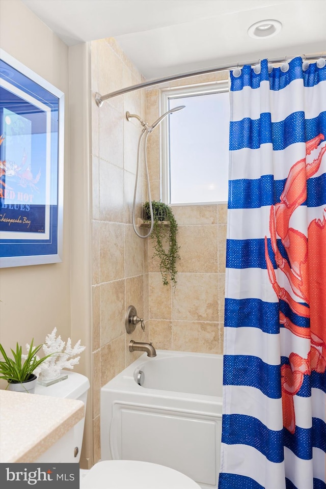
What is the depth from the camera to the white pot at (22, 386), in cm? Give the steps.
Opposite edges: (9, 382), (36, 385)
True span across the view ≈ 9.3 cm
Span in pixels = √((36 - 9)² + (385 - 382)²) = 27 px
Focal length ≈ 350 px
Distance = focal length × true span / span in pixels = 350 × 9.3 / 27 = 120.6 cm
